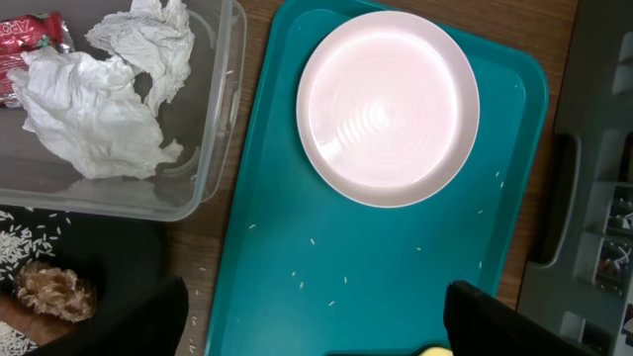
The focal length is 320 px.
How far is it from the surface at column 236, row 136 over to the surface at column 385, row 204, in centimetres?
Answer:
15.8
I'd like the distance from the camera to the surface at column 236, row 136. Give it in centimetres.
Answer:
30.4
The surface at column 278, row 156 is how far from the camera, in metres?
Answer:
0.314
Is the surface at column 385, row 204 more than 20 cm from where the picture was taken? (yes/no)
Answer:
yes
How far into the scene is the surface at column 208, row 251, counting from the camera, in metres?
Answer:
0.314
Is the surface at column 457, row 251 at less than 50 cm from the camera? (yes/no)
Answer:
yes
